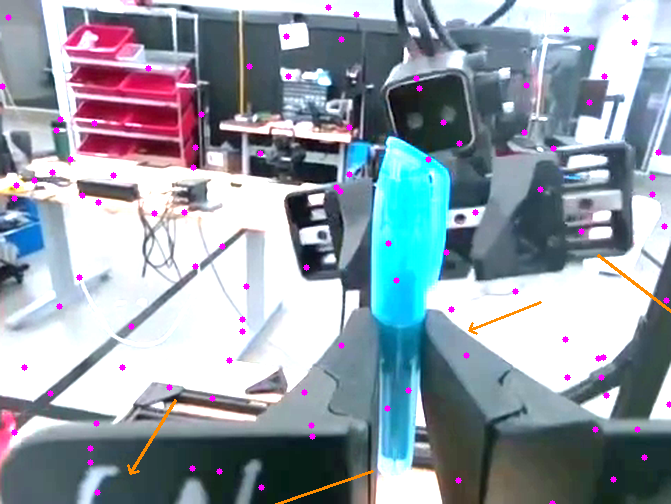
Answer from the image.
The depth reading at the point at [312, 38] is 4.89 m.
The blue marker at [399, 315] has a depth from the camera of 0.09 m.
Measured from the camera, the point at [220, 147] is 5.13 m away.
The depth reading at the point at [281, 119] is 4.94 m.
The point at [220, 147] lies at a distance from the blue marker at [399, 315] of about 5.33 m.
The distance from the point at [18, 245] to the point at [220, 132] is 2.55 m.
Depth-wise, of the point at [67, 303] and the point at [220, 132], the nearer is the point at [67, 303].
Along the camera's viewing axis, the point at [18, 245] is 3.08 m out.
